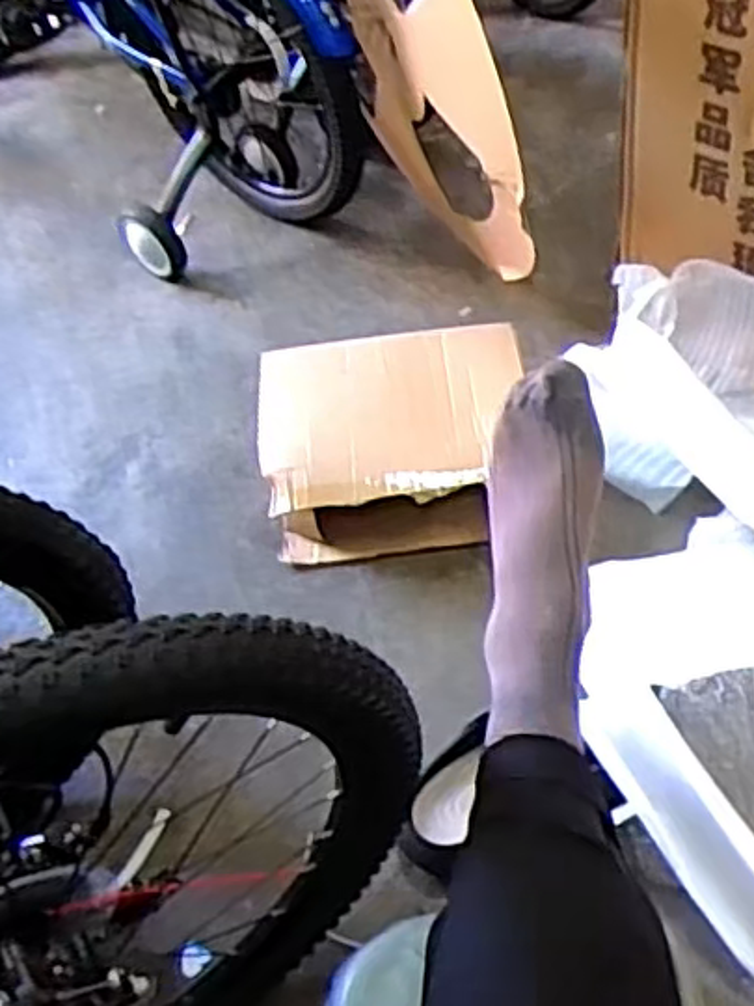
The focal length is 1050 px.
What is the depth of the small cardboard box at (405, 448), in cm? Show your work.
Endpoints: (258, 376), (521, 376)
True span: about 29.8 cm
Span in pixels = 521 - 258 = 263 px
Distance from the camera = focal length * true span / span in pixels = 1050 * 29.8 / 263 = 119.0 cm
